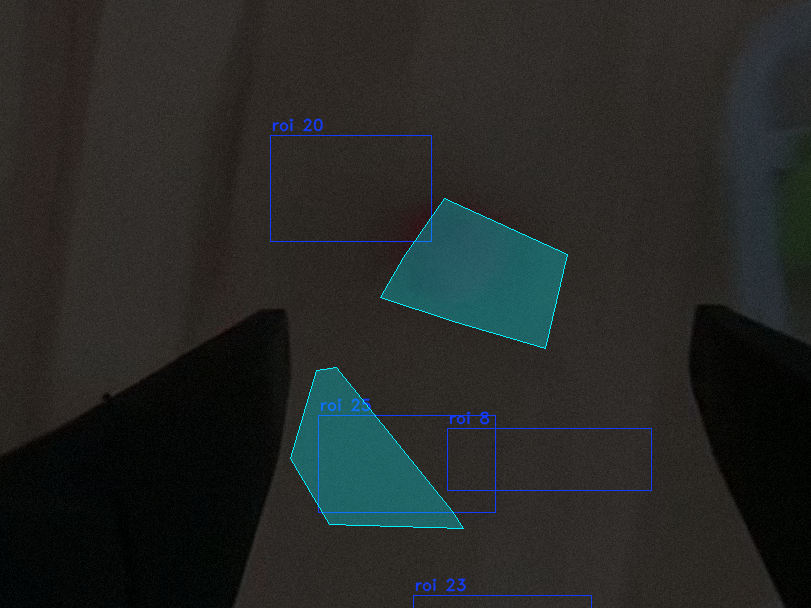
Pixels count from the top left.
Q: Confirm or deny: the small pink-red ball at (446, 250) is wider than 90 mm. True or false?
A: false
